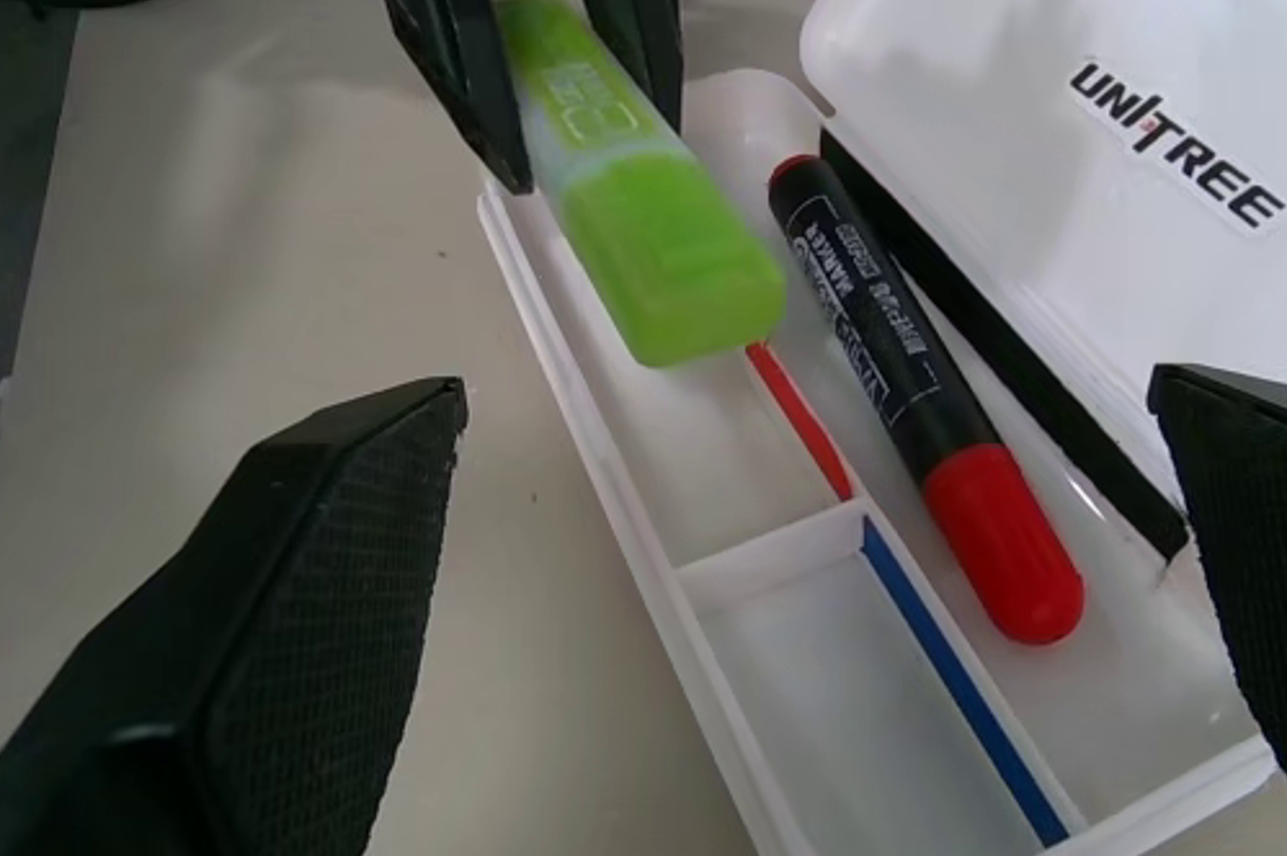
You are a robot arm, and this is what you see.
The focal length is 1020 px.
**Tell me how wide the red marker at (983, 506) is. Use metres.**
0.017 metres wide.

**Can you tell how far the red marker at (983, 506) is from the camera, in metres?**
Approximately 0.178 metres.

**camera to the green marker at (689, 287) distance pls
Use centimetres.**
That's 17.4 centimetres.

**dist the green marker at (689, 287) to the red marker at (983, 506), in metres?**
About 0.064 metres apart.

